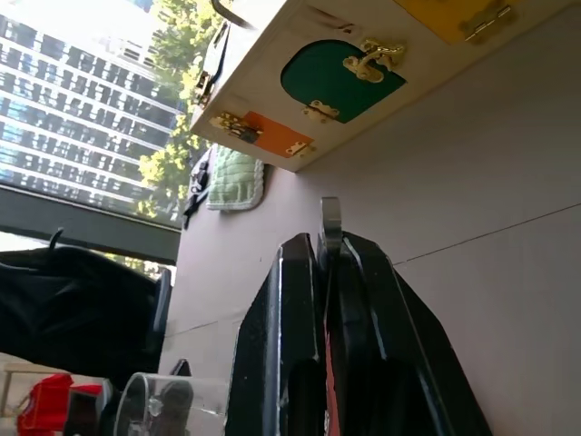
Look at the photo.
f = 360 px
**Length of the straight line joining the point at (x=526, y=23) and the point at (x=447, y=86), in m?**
0.056

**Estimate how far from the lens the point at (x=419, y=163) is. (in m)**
0.254

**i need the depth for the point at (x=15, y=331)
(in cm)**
84.5

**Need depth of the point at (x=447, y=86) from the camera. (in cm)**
24.8

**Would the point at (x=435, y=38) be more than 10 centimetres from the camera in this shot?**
yes

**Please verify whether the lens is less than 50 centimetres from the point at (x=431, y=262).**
yes

